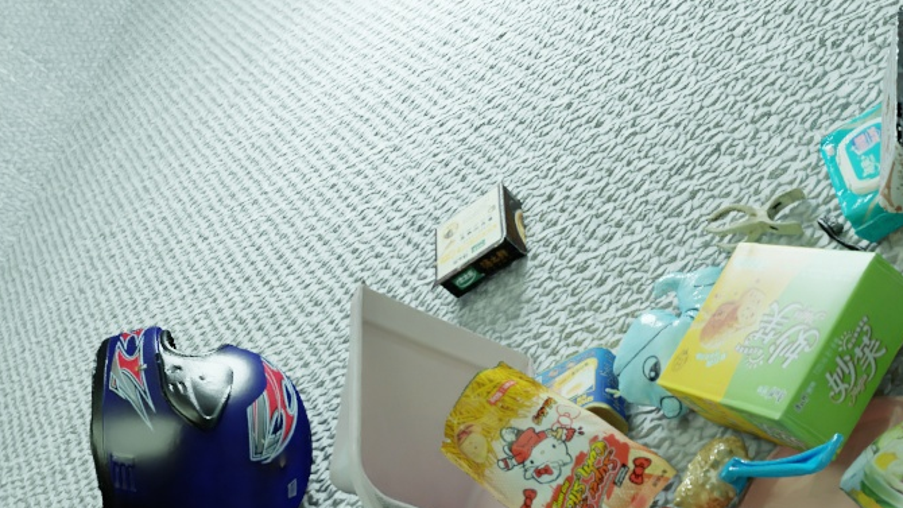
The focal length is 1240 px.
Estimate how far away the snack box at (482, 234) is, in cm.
151.1
